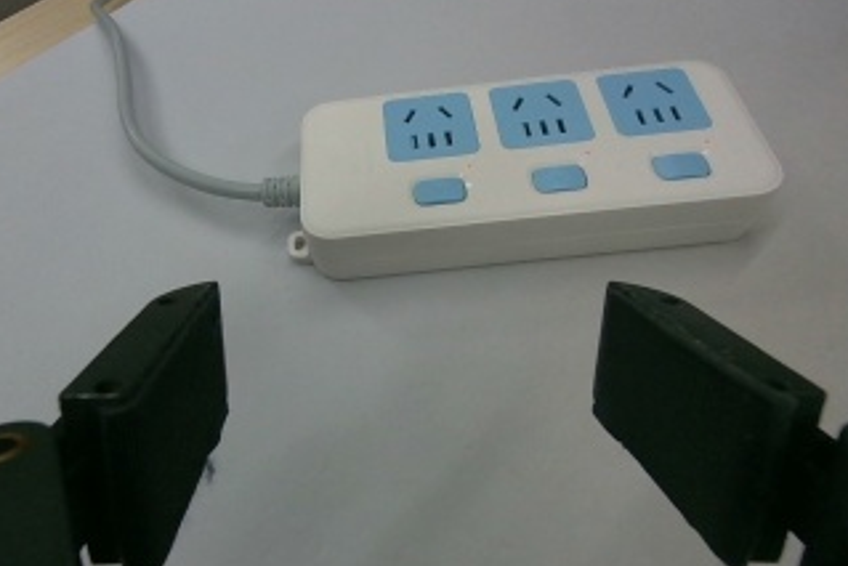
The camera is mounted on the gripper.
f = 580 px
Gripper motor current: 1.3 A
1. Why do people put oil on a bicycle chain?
Oil reduces friction and helps keep the chain from wearing out and rusting.
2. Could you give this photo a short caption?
Robot gripper facing a power strip
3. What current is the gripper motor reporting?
The gripper motor is reporting a current of 1.3 A.
4. how long is the strip at pixel (540, 166)
Answer in a sentence.
That's around 168 mm.
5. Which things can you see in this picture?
A white and blue power strip with a grey cord lies on a pale surface, with two dark gripper jaws in front.
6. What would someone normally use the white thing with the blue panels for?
Plugging in several electrical devices
